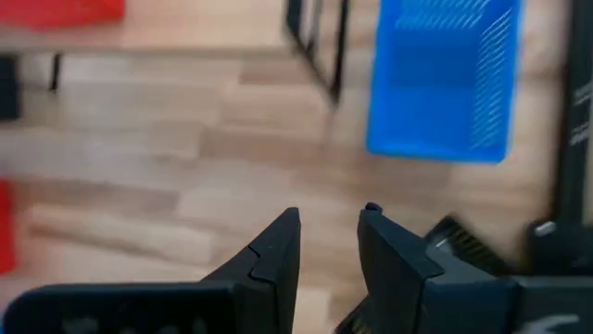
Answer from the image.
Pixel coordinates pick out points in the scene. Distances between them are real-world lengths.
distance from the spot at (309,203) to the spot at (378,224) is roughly 24.9cm
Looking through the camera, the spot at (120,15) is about 22.0cm away.
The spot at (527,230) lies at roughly 28.7cm from the camera.
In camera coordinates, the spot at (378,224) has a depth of 9.0cm.
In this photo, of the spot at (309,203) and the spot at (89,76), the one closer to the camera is the spot at (309,203).
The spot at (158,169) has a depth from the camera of 37.9cm.
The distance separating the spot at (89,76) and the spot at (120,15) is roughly 24.6cm.
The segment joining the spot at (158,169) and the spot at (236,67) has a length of 16.1cm.
